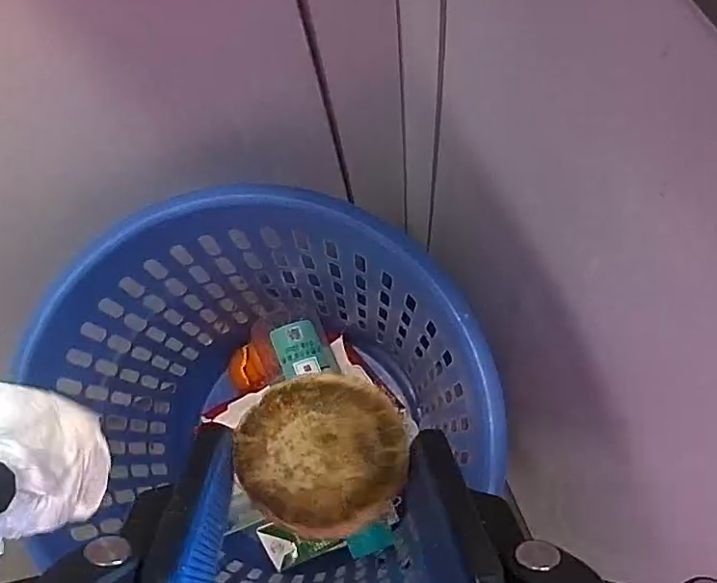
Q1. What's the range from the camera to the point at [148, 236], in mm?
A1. 299

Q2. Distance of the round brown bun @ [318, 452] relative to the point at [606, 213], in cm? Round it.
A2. 14

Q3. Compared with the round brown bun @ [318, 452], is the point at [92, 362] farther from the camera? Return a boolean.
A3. True

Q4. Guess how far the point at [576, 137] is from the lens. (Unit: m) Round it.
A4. 0.19

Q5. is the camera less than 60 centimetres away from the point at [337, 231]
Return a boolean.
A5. True

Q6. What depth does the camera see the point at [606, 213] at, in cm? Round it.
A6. 20

